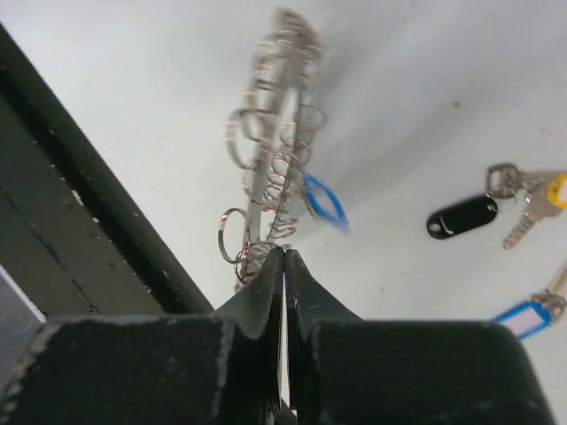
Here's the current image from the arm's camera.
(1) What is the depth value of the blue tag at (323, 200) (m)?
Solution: ~0.263 metres
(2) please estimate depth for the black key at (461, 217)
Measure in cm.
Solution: ~24.4 centimetres
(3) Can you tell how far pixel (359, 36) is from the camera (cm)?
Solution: ~22.9 centimetres
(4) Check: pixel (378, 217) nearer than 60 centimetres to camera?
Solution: yes
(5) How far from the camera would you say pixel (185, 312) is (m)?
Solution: ~0.319 metres
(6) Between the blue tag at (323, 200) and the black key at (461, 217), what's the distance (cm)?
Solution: ~9.8 centimetres
